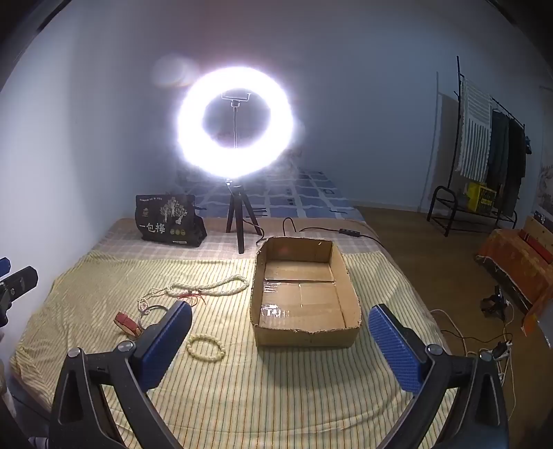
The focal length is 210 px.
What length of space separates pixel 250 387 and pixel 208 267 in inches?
12.38

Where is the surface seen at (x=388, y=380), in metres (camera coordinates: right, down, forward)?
(0.172, 0.220, 0.245)

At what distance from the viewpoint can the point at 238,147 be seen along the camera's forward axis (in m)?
0.493

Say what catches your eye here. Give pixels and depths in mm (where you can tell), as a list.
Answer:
- empty cardboard box (307,336): 284 mm
- bead bracelet (206,347)

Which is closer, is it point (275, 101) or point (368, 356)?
point (368, 356)

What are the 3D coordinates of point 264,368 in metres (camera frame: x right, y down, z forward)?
(-0.021, 0.196, 0.283)

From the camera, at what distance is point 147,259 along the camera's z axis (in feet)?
1.677

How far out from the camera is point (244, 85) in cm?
39.6

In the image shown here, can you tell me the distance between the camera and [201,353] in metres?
0.297

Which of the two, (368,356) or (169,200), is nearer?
(368,356)

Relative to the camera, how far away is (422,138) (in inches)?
61.30

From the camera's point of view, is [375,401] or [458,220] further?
[458,220]

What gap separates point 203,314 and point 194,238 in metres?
0.265

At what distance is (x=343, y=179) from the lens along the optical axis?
1831 mm

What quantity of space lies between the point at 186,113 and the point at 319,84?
4.951 feet

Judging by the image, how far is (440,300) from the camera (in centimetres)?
83.4

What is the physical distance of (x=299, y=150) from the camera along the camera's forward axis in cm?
121.9

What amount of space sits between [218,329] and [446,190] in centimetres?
198.8
